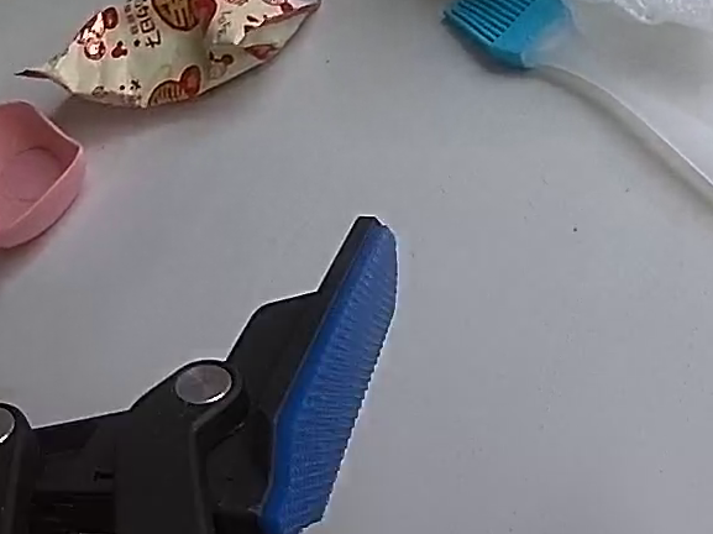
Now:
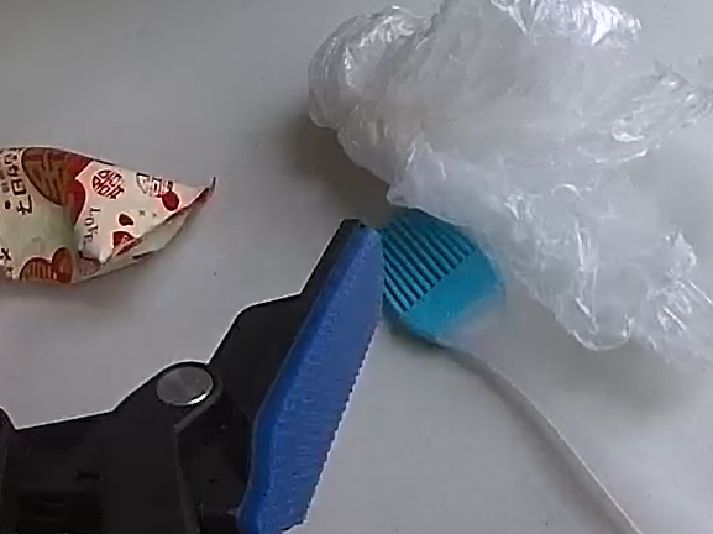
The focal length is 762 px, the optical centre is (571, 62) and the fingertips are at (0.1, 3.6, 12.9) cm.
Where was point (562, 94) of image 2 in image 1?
out of view
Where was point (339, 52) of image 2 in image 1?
out of view
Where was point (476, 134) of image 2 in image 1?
out of view
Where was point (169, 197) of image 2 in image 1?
[286, 6]
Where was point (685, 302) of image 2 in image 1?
out of view
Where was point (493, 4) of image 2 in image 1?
out of view
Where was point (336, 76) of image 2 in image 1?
out of view
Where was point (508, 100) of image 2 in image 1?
out of view
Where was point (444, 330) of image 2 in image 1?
[527, 50]
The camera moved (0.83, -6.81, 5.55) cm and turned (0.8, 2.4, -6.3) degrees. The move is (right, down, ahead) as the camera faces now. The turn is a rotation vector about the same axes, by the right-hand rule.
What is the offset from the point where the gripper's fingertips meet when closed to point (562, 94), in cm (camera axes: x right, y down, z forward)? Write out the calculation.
Match in image 1: out of view, so can't triangulate
Depth ≈ 17.1 cm
Right of the camera = (x - centre x) × depth / focal length = (562 - 571) × 17.1 / 762 = -0.2 cm
Down from the camera = (y - centre y) × depth / focal length = (94 - 62) × 17.1 / 762 = 0.7 cm
From the fingertips = (right, down, depth) - fingertips = (-0.2, 0.7, 17.1) - (0.1, 3.6, 12.9) = (-0.3, -2.9, 4.2) cm
Would closing now pinch that exact spot? no
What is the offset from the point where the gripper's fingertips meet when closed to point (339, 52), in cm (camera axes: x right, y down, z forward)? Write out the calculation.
Match in image 1: out of view, so can't triangulate
Depth ≈ 19.1 cm
Right of the camera ≈ -6.0 cm
Down from the camera ≈ -0.2 cm
From the fingertips = (right, down, depth) - fingertips = (-6.0, -0.2, 19.1) - (0.1, 3.6, 12.9) = (-6.1, -3.8, 6.2) cm
Would closing now pinch that exact spot? no
